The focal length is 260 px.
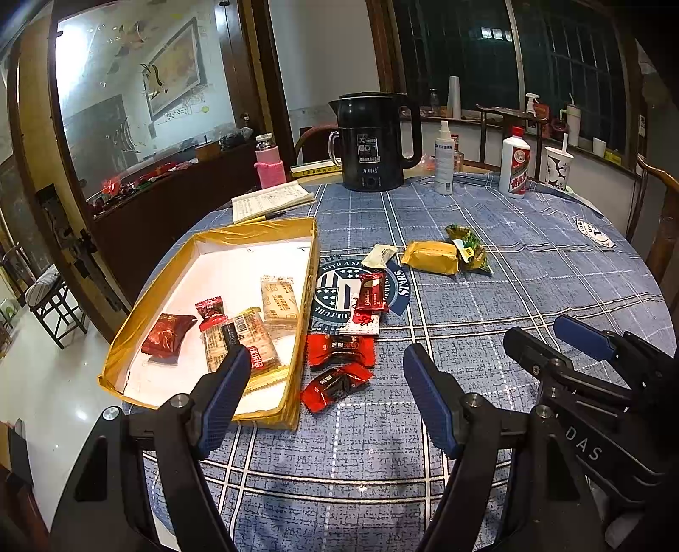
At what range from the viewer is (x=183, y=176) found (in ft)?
3.916

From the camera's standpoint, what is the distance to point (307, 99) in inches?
66.52

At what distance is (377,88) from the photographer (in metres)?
1.407

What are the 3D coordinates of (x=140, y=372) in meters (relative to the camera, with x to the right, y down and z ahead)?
(-0.223, 0.113, 0.241)

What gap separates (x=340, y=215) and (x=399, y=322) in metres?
0.287

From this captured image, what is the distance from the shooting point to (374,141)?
20.47 inches

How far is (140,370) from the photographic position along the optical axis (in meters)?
0.244

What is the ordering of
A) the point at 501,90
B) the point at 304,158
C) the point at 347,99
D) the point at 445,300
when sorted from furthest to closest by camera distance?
the point at 304,158 > the point at 501,90 > the point at 347,99 > the point at 445,300

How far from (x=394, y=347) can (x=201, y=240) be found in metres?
0.372

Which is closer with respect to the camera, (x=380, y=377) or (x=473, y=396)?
(x=473, y=396)

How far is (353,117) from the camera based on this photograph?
0.505 meters

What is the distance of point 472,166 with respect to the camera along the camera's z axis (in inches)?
32.60

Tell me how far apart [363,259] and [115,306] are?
137.7 cm

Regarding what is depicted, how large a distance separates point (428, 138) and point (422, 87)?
0.371 metres

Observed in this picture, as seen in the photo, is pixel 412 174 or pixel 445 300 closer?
pixel 445 300

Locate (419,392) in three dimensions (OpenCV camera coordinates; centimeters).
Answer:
(3.5, 4.3, 8.8)

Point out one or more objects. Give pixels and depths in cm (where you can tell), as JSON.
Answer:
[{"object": "wooden chair", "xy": [662, 221]}, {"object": "white packet", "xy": [380, 256], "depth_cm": 34.2}, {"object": "dark red bar", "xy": [371, 291], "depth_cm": 29.3}, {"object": "black kettle", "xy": [373, 140], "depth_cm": 51.9}, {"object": "gold-walled box", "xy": [148, 293], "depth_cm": 30.5}, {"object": "blue plaid tablecloth", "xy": [530, 276], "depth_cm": 29.2}]

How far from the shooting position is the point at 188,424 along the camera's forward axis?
0.211ft
